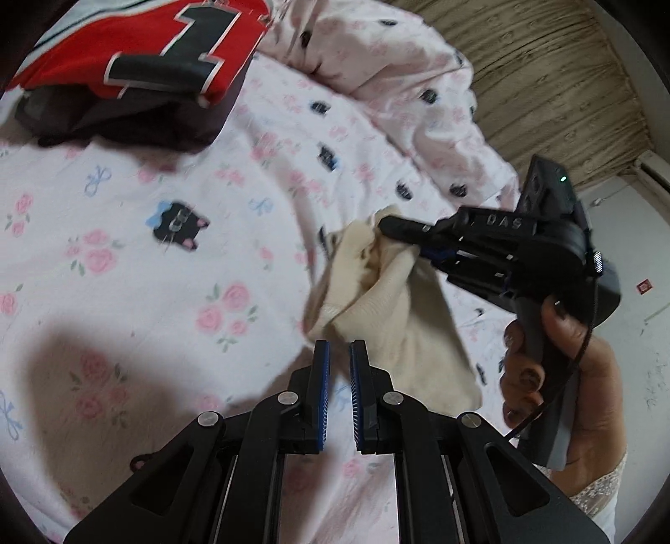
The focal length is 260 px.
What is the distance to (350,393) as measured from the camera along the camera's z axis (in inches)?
5.30

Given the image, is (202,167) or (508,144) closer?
(202,167)

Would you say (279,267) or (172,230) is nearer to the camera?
(172,230)

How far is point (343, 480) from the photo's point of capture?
0.358 ft

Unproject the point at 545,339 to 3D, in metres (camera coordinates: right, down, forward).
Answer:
(0.125, 0.034, 0.114)

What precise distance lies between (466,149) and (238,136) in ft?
1.09

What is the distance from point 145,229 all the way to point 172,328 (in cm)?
4.9

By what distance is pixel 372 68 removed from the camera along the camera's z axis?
0.905ft

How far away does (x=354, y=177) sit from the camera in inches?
10.13

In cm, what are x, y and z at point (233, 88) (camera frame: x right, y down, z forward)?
(-7.0, -13.2, 12.7)

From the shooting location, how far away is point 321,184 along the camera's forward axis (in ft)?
0.71

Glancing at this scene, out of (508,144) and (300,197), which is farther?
(508,144)

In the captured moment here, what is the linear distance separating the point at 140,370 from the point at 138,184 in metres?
0.10

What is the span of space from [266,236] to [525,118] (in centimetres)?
221.4

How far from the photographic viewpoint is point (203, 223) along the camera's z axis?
0.388ft

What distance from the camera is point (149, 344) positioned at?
80 millimetres

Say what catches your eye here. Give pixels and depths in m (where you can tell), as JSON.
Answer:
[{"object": "black number", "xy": [167, 73]}, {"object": "folded dark purple cloth", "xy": [168, 121], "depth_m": 0.111}, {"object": "cream ribbed knit garment", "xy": [394, 318]}]

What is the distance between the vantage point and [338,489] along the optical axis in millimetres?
104
